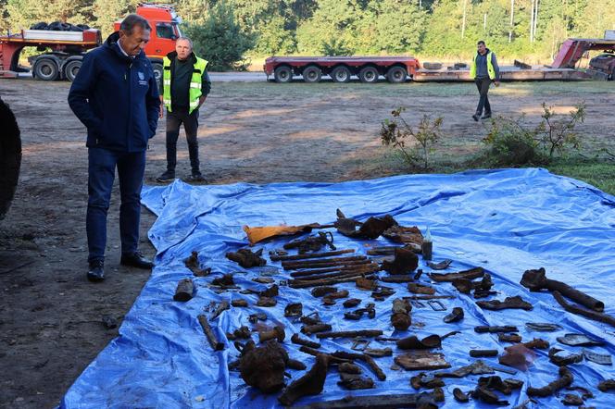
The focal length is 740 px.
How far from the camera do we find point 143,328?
16.7ft

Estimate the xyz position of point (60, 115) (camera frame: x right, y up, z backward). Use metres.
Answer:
(-5.88, 2.13, -17.64)

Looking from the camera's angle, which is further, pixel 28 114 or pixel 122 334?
pixel 28 114

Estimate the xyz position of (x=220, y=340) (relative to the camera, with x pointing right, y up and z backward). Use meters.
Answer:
(-0.57, -0.89, -4.88)

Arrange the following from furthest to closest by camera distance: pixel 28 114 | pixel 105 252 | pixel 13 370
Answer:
pixel 28 114 > pixel 105 252 > pixel 13 370

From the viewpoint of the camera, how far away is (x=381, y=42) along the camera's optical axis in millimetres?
47875

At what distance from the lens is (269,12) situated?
5200cm

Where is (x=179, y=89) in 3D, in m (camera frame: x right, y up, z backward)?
(-1.71, 1.53, -9.86)

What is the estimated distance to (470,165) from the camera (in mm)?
11320

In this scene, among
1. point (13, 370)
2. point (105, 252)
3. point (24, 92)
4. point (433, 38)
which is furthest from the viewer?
point (433, 38)

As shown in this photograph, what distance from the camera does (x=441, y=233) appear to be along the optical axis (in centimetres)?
762

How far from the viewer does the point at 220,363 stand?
4504 mm

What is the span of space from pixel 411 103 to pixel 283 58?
8519mm

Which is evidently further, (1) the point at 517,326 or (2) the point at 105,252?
(2) the point at 105,252

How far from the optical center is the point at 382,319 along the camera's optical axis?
5.27m

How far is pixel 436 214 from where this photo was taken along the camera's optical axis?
8.30 m

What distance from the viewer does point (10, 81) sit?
83.6 ft

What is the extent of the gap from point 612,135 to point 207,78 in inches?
339

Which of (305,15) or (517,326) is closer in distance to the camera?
(517,326)

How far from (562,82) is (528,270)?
2434 centimetres

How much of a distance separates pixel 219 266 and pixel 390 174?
4892 millimetres

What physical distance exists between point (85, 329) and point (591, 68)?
95.1 ft

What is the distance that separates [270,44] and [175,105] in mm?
40447
